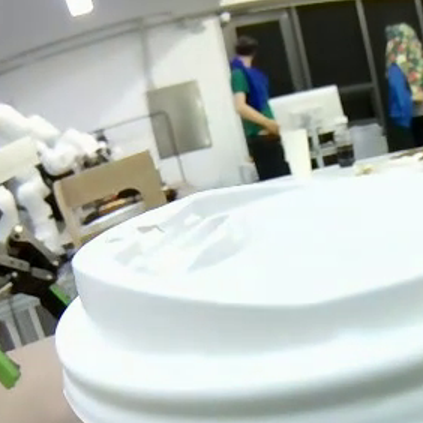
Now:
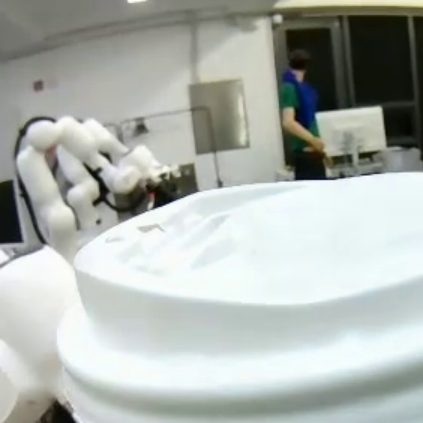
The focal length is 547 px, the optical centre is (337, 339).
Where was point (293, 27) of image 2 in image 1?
[242, 24]
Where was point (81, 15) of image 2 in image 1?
[30, 35]
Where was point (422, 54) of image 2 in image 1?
[375, 36]
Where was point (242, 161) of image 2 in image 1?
[206, 160]
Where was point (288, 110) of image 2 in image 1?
[239, 95]
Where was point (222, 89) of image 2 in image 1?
[178, 92]
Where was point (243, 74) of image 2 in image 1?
[197, 75]
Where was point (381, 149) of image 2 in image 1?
[341, 128]
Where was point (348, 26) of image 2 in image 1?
[297, 16]
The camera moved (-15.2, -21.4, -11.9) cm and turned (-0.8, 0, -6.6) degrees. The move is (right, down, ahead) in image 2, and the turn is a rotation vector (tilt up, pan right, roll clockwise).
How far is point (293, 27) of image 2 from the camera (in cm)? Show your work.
Same point in image 1: (242, 24)
Lens distortion: too large to triangulate
Estimated depth ≈ 516.2 cm
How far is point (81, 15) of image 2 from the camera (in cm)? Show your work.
Same point in image 1: (30, 35)
Lens distortion: too large to triangulate
Estimated depth ≈ 402.4 cm
